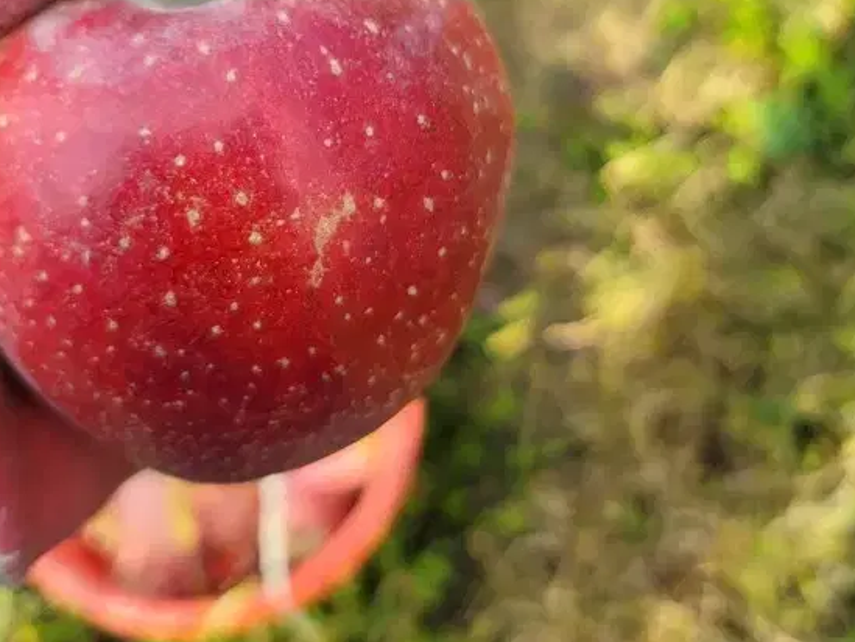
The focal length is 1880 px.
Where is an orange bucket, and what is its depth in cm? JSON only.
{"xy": [246, 600], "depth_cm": 137.6}
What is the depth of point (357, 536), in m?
1.397
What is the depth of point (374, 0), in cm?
98.4
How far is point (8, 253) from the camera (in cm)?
98.4
